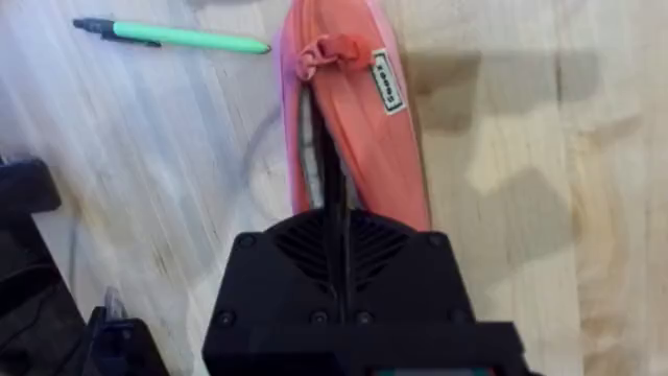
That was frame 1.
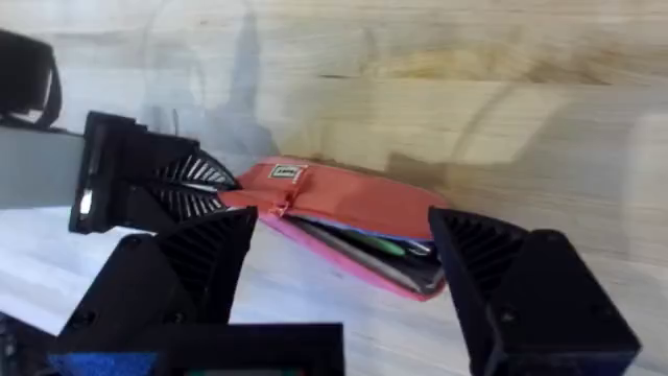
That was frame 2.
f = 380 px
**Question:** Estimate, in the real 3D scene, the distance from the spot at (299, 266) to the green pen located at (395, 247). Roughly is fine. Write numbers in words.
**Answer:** six inches

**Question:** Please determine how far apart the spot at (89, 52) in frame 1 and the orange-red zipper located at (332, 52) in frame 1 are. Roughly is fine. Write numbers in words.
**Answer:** nine inches

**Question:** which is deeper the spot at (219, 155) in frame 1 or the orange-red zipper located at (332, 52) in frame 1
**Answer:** the spot at (219, 155) in frame 1

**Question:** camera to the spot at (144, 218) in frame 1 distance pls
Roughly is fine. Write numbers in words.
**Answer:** thirteen inches

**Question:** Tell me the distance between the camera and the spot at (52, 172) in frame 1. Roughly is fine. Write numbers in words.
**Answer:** thirteen inches

